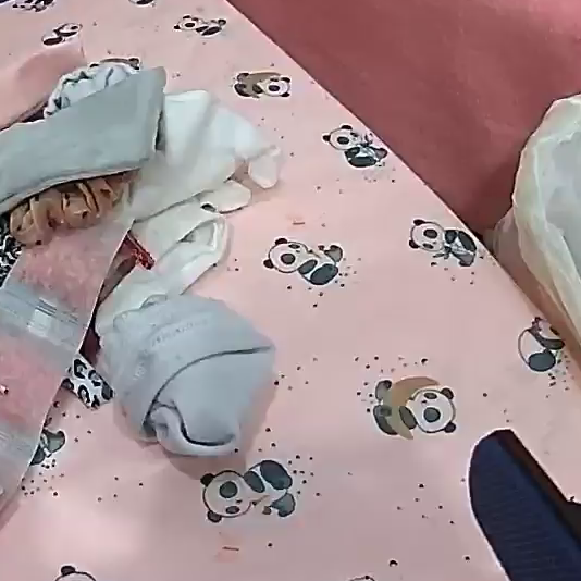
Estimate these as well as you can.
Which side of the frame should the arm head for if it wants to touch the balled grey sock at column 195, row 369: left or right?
Left

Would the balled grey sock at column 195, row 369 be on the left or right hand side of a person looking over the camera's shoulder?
Left

